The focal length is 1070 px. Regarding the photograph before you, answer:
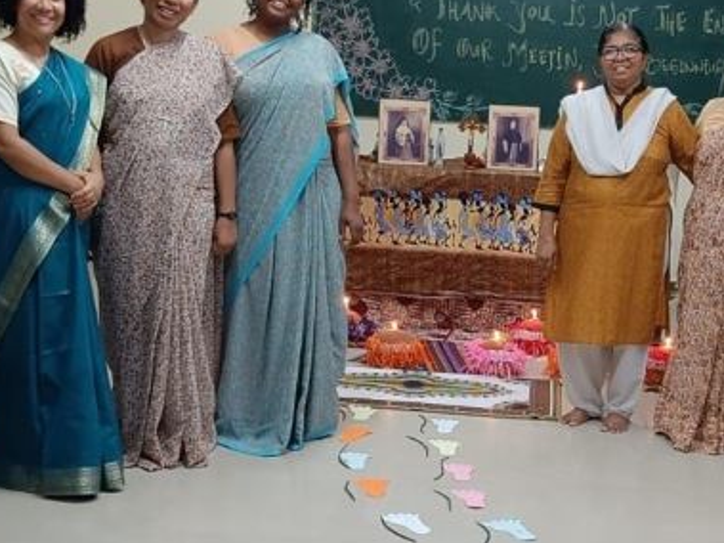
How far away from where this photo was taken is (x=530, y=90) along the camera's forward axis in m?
6.08

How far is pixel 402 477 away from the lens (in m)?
3.24

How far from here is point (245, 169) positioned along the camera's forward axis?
331cm

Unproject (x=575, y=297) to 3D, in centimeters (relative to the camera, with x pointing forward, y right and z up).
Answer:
(356, 72, -9)

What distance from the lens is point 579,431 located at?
3.70 metres

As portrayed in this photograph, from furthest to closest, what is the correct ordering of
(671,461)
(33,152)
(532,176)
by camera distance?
(532,176) → (671,461) → (33,152)

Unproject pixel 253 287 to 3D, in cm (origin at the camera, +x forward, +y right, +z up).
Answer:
(336, -33, -5)

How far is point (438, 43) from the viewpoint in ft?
19.9

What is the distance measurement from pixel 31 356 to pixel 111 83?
797mm

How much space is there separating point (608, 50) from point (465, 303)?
5.18 ft

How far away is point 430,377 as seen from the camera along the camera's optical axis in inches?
167

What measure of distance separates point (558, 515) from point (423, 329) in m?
1.83

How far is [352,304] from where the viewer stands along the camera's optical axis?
475 cm

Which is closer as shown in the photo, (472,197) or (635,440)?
(635,440)

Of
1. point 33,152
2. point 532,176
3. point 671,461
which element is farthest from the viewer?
point 532,176

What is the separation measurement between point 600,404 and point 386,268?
4.17ft

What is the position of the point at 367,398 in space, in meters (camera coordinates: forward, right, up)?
(3.95, 0.03, -0.46)

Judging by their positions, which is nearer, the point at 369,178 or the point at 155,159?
the point at 155,159

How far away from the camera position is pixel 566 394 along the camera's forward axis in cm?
386

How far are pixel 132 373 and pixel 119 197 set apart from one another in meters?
0.52

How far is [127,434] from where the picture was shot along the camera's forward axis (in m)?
3.26

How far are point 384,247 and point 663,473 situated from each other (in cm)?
179
